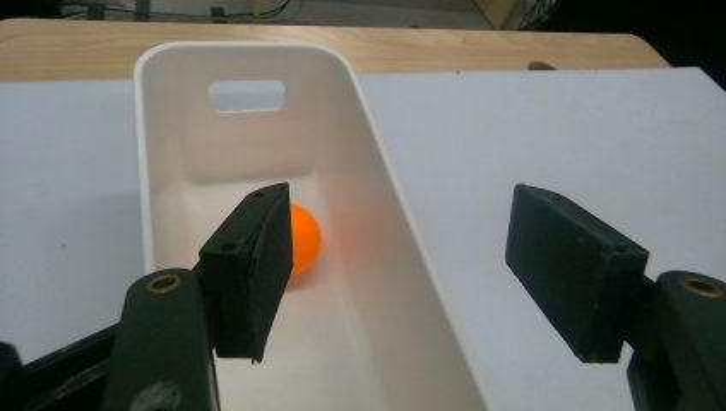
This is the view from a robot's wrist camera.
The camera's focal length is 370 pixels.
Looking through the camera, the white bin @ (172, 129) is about 20 cm away.
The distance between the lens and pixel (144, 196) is 13 cm.
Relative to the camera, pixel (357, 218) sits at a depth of 20 cm.
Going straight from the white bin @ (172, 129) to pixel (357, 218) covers 11 cm.
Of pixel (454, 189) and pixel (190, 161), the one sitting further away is pixel (454, 189).
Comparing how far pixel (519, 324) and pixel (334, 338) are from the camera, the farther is pixel (519, 324).
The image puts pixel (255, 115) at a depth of 22 cm.
